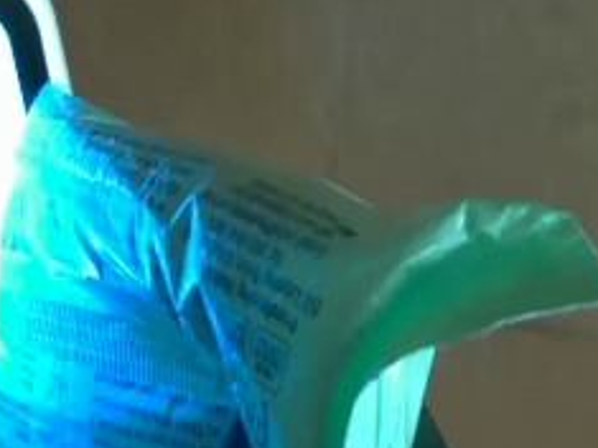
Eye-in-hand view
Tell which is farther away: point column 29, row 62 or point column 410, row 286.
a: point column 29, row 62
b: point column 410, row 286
a
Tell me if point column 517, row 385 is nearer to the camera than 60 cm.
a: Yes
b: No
a
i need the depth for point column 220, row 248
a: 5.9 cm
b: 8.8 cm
b
